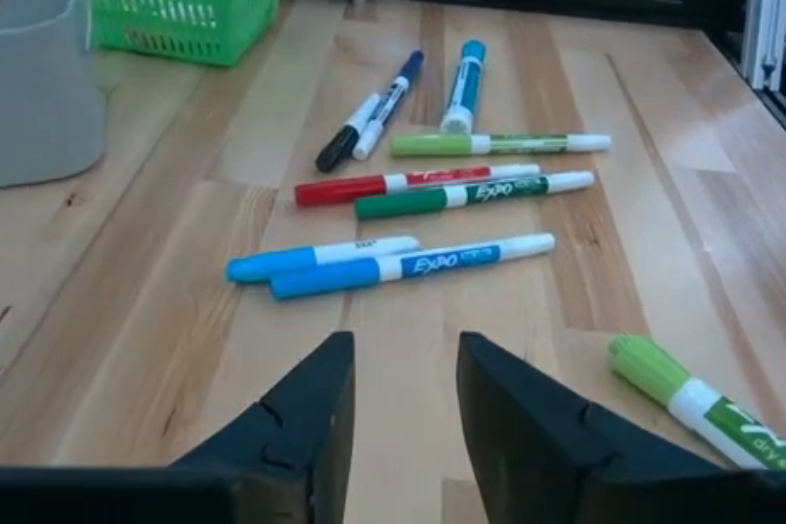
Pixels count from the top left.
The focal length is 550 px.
Input: Which object is farther from the gripper's fingertips in 3D space, the white cap at (569, 181) or the blue marker at (358, 274)?
Output: the white cap
Input: To reach the white cap at (569, 181), does the green-capped marker at (751, 444) need to go left or right, judging by the image?
Output: left
Input: The green-capped marker at (751, 444) is fixed in place. Closer to the camera or farther from it: which way does the white cap at (569, 181) have to go to reach it?
Output: closer
Input: Down or up: in the picture, where is the green-capped marker at (751, 444) compared with the white cap at (569, 181)?
Output: down
